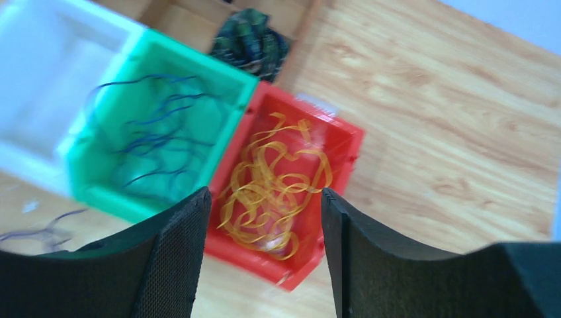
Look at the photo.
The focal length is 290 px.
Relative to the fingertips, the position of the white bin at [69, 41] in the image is higher.
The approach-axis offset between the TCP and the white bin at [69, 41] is 9.4 inches.
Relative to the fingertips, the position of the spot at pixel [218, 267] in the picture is lower.
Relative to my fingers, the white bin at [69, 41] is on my left.
